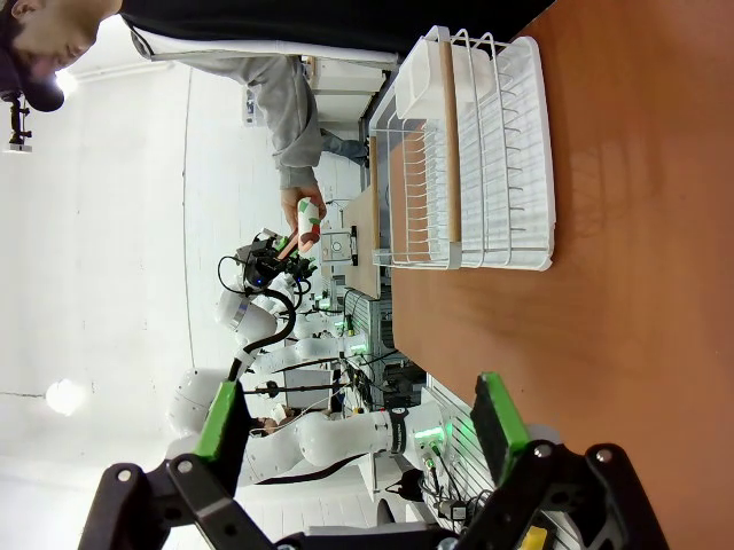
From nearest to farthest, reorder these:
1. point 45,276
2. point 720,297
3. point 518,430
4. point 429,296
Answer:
point 518,430
point 720,297
point 429,296
point 45,276

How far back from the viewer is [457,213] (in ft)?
1.499

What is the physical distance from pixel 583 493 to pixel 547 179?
1.555 feet

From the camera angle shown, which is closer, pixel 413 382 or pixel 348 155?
pixel 413 382

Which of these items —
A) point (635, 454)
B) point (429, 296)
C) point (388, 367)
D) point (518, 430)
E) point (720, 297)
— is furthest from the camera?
point (388, 367)

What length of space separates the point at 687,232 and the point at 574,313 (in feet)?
0.652

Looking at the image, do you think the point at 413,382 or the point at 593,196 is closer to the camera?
the point at 593,196

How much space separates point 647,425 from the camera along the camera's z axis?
0.330m

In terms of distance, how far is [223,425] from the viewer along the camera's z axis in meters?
0.113

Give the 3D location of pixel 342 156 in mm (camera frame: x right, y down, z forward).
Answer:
(-209, -1043, 3306)

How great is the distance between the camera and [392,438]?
41.75 inches

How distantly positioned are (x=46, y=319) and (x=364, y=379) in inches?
106.04

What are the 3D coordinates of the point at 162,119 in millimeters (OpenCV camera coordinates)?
(-1689, -1344, 2944)

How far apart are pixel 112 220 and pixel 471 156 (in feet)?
10.172

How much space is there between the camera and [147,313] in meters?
2.934

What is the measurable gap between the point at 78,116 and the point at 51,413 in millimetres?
2585

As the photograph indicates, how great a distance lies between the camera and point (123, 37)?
2.586 meters

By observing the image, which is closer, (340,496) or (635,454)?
(635,454)

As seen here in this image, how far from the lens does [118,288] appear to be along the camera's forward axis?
2.881 m

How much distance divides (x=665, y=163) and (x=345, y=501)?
289.3cm

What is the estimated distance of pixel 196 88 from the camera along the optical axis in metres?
3.001

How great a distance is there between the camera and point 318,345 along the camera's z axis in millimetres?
2858

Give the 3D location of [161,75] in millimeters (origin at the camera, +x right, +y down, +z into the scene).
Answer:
(-1765, -1779, 2930)
